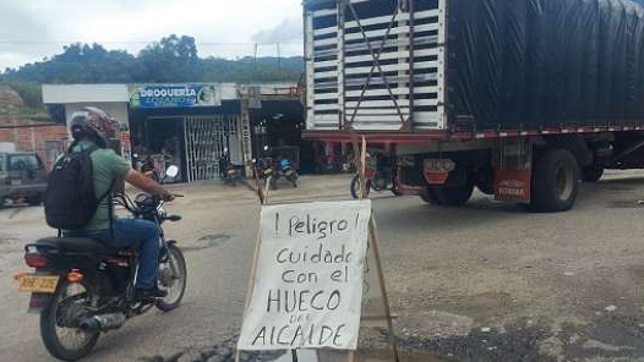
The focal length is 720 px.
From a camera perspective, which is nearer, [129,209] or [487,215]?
[129,209]

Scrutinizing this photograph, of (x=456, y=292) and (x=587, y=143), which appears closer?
(x=456, y=292)

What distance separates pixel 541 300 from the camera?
19.5ft

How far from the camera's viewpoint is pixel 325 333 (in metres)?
4.06

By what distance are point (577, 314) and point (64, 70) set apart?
4472cm

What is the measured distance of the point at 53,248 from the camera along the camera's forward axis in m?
4.97

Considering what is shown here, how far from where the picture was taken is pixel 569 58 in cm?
1090

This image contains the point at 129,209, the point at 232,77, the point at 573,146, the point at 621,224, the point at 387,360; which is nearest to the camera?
the point at 387,360

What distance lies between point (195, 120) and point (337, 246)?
70.4 ft

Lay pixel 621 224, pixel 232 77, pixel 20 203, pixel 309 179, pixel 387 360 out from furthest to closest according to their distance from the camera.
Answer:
pixel 232 77, pixel 309 179, pixel 20 203, pixel 621 224, pixel 387 360

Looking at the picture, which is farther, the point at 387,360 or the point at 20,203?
the point at 20,203

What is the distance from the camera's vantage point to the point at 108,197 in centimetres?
524

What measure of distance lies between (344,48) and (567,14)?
3679 millimetres

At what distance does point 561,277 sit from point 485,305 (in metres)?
1.14

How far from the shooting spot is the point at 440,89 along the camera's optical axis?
29.1ft

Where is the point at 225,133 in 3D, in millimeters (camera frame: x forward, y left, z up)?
(25669, 3407, 1675)

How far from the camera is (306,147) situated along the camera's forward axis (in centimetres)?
2743

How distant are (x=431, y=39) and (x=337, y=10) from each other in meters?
1.55

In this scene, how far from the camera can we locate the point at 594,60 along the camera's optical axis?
11.5 metres

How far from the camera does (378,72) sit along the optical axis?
9404 mm

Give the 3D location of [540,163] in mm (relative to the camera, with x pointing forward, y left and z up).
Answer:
(10758, -3305, 269)

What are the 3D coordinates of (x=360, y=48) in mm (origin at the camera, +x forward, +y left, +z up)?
(9545, -514, 1766)

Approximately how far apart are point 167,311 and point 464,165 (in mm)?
5886
